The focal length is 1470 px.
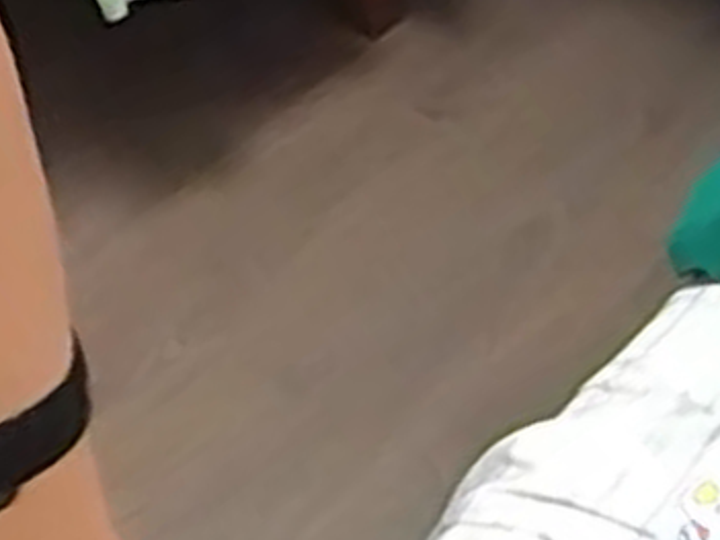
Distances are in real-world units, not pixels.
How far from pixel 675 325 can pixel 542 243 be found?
770 millimetres

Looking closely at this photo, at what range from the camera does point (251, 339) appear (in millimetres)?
1379

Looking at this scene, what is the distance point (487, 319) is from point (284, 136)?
35.0 centimetres

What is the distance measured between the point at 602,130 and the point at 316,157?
32.2 cm

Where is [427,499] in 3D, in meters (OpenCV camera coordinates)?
(0.057, 0.193, 1.222)

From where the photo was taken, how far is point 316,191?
155.1 centimetres

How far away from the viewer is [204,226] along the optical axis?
147.5cm

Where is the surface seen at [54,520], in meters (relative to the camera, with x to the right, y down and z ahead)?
(-0.089, 0.073, 0.428)

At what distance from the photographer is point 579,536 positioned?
0.603 meters

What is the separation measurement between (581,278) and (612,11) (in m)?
0.482

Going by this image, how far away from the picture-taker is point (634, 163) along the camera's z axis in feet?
5.119

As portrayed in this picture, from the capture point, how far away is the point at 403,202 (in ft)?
5.036

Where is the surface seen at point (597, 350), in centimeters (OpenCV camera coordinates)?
(21.5, 7.2, 131.4)

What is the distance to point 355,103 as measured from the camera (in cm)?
163.3

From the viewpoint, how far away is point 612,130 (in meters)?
1.631

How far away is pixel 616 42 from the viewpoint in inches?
68.88

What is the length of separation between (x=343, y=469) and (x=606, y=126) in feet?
1.915
